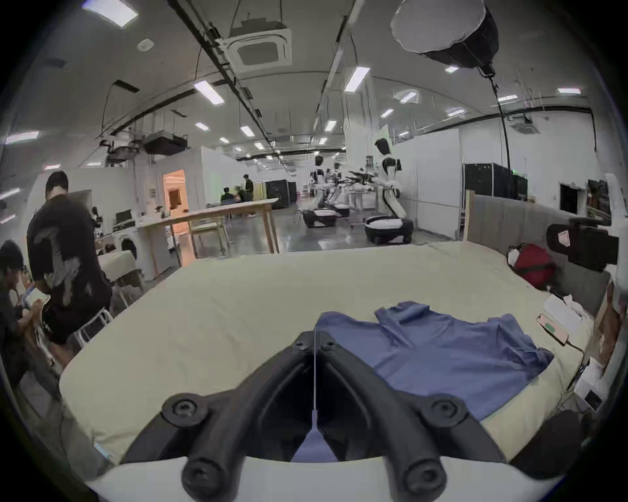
- pixel (169, 151) distance from viewpoint: 469 centimeters.
- pixel (198, 209) vs pixel (275, 307) closest: Pixel (275, 307).
- true distance pixel (201, 163) to pixel (451, 151): 720 centimeters.
- farther object (pixel (451, 151) | pixel (208, 336)): Pixel (451, 151).
- pixel (201, 163) z distance from camera: 542 centimeters.
- range to pixel (199, 362): 35 centimeters.
